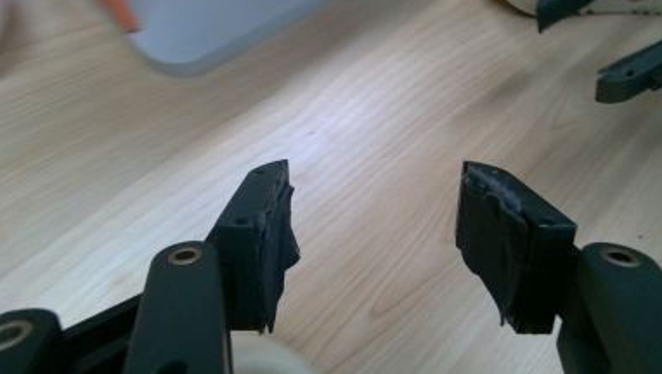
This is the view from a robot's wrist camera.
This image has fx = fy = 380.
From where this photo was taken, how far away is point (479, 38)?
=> 27.3 cm
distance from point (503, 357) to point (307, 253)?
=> 11.6 cm
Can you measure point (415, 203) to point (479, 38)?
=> 14.6 cm
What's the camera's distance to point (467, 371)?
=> 18.7 cm
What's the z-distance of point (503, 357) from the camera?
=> 19.4 cm
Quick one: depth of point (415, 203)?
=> 21.3 cm
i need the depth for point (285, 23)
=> 23.4 cm
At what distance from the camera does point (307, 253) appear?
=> 18.8 cm
